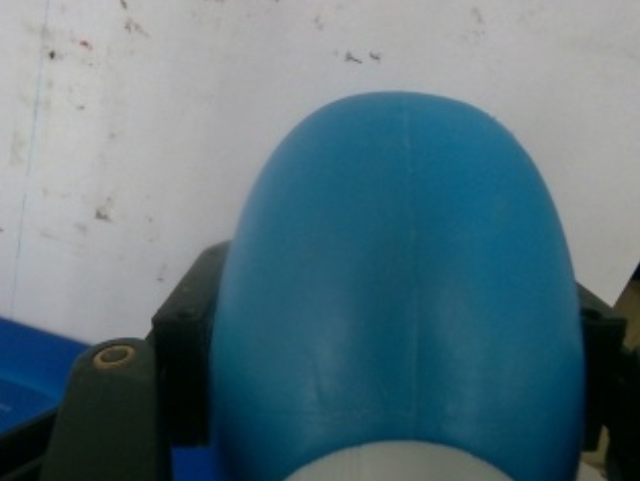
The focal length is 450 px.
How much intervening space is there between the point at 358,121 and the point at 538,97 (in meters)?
0.149

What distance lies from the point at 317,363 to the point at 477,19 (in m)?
0.180

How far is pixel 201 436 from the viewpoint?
0.079m

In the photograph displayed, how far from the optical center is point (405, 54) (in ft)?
0.635

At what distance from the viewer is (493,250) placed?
7.1 centimetres

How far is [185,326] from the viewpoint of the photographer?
0.246 feet

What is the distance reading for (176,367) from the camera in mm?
76

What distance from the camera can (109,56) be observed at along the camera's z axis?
202 millimetres

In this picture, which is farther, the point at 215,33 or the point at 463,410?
the point at 215,33

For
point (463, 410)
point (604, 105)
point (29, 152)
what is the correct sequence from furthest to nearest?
point (29, 152), point (604, 105), point (463, 410)

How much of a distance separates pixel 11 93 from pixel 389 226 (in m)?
0.221

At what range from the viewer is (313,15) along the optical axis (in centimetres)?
19.2

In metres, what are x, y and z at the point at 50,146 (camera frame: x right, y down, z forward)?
(-0.131, -0.046, 0.216)

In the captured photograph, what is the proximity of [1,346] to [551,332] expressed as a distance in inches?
10.00

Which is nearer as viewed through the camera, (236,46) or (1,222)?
(236,46)

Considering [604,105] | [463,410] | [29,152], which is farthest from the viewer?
[29,152]

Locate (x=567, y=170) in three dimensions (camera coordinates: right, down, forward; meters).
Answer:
(0.114, -0.032, 0.202)

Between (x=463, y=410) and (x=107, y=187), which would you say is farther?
(x=107, y=187)

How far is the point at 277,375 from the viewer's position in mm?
65

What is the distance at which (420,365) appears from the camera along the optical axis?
0.205 feet

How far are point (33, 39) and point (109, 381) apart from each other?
0.668ft

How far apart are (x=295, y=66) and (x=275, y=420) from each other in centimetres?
17.0

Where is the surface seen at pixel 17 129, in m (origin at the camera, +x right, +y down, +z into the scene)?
(-0.147, -0.054, 0.215)
